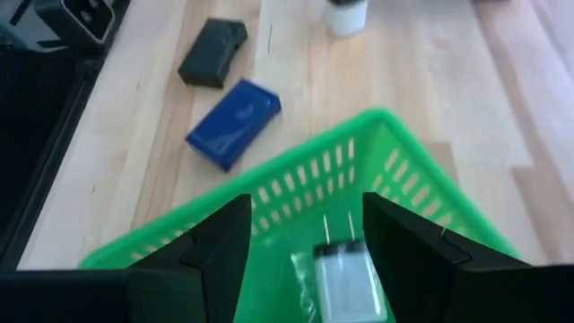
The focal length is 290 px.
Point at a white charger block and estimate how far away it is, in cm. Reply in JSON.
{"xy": [353, 17], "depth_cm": 22.5}
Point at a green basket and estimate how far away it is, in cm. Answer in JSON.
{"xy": [363, 157], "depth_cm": 15.8}
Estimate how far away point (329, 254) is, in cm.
14.5
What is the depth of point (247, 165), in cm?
20.8
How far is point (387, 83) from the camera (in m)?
0.221
